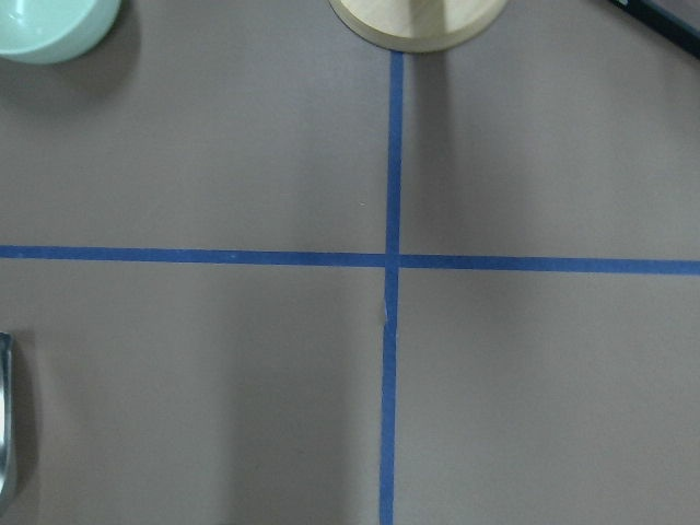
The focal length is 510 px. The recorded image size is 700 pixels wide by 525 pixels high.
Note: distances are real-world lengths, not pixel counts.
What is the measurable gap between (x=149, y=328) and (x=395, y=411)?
0.192 metres

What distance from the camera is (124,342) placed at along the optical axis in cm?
38.0

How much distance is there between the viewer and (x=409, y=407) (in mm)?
357

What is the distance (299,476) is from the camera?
1.182 ft

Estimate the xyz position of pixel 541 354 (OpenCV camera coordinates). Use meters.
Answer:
(0.133, 0.066, 0.352)

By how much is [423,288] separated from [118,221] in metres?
0.238

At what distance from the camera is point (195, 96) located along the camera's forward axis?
39.2 cm

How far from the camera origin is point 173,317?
14.91 inches

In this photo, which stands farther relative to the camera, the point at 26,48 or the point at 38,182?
the point at 38,182

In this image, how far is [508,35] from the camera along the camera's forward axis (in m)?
0.374

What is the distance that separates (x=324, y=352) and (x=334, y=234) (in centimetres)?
8.6

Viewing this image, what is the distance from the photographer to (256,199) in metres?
0.381

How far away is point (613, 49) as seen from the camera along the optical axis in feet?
1.201

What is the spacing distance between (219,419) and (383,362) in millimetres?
127

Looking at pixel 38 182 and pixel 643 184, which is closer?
pixel 643 184

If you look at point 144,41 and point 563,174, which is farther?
point 144,41

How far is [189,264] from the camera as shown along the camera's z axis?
38.1 cm

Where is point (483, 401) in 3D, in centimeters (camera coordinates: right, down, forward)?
(9.3, 9.9, 35.3)

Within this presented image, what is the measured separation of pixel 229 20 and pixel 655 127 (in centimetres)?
32.7

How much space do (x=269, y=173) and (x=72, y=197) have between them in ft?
0.515

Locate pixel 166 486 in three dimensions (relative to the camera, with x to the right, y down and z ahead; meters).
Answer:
(-0.135, 0.164, 0.368)
